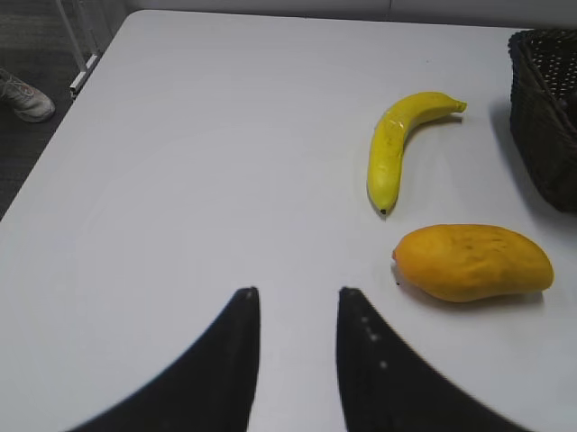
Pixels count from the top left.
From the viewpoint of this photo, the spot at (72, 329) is 346 mm away.
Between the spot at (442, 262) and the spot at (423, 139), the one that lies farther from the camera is the spot at (423, 139).
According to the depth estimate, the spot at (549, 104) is 365 mm from the camera.
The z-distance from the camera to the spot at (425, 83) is 525 mm.
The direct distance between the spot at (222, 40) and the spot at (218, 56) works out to 33 mm.
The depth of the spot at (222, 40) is 583 mm.
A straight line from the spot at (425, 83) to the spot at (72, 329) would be 443 mm long.
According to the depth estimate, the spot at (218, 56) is 563 mm from the camera.
